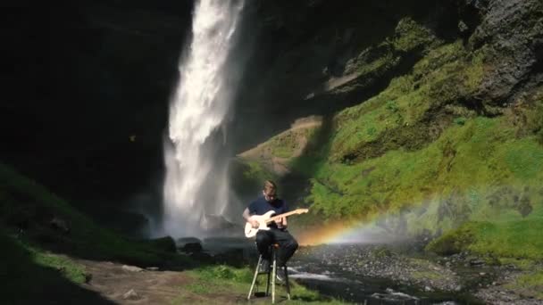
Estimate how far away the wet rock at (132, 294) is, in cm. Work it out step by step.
Endpoints: (122, 295), (140, 295)
Actual size ≈ 30.2 cm
Size in pixels = 140 - 122 = 18 px
Focal length ≈ 550 px
Distance = focal length × actual size / size in pixels = 550 × 30.2 / 18 = 922.8 cm
